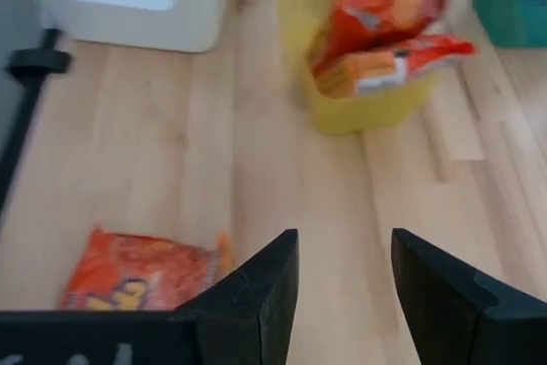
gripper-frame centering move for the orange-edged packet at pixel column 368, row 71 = Right by 2.8 cm, then up by 4.8 cm
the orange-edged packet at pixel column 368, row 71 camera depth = 25.2 cm
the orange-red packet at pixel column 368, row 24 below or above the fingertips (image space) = Above
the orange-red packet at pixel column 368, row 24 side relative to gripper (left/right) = Right
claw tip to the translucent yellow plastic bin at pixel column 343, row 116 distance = 24.0 cm
